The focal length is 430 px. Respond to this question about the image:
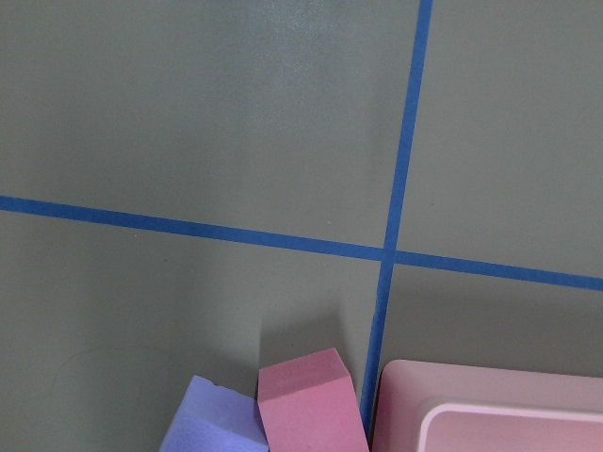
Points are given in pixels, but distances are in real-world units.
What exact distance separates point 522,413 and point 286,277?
0.169 m

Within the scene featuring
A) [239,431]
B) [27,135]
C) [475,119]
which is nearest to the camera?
[239,431]

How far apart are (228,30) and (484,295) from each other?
27.6 centimetres

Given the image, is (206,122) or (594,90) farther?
(594,90)

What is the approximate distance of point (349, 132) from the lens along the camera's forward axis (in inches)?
12.67

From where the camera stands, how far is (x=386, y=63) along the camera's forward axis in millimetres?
322

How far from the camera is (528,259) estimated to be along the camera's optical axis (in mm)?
339

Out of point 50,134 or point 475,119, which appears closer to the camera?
point 50,134

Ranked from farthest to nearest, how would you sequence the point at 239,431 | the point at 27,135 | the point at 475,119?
the point at 475,119 > the point at 27,135 > the point at 239,431

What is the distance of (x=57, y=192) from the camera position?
11.99 inches

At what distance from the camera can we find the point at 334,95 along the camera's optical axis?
32.0 centimetres

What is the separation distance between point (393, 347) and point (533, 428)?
0.131 m

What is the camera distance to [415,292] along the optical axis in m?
0.331

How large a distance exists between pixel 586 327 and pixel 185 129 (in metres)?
0.347

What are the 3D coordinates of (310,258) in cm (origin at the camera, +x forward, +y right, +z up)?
(32.3, 0.6, -2.5)

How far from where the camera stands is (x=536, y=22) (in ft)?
1.088

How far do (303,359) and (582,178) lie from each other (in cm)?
25.9

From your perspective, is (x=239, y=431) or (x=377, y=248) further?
(x=377, y=248)

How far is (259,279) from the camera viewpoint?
0.320 m

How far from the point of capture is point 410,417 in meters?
0.253

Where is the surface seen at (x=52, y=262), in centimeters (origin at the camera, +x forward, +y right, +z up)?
(30.6, -17.6, -2.7)

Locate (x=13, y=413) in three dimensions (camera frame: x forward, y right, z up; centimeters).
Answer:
(30.7, -20.5, -13.5)

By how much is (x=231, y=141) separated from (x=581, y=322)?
30.8 centimetres
